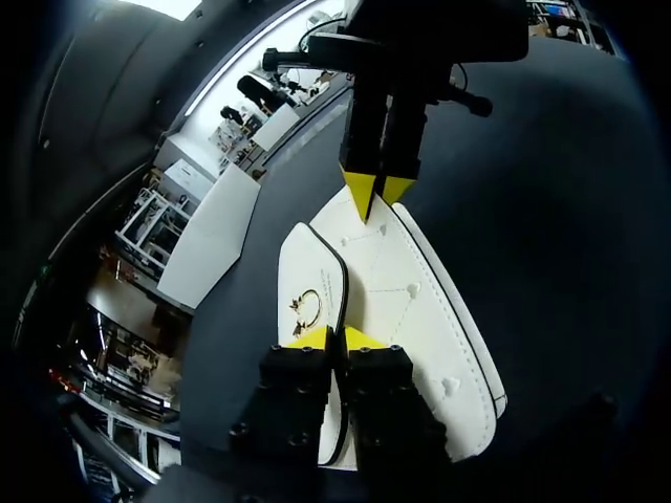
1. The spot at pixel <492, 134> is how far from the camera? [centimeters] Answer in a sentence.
The camera sees the spot at pixel <492, 134> at a depth of 18.0 cm.
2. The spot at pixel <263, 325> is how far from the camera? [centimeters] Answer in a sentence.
The camera sees the spot at pixel <263, 325> at a depth of 28.0 cm.
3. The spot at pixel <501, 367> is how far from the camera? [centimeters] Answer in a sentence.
The camera sees the spot at pixel <501, 367> at a depth of 9.0 cm.
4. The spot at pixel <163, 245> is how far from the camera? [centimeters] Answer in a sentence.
The camera sees the spot at pixel <163, 245> at a depth of 307.2 cm.
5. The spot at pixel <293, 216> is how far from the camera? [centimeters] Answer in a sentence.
The camera sees the spot at pixel <293, 216> at a depth of 40.7 cm.
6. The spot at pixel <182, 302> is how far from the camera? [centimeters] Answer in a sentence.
The camera sees the spot at pixel <182, 302> at a depth of 56.2 cm.
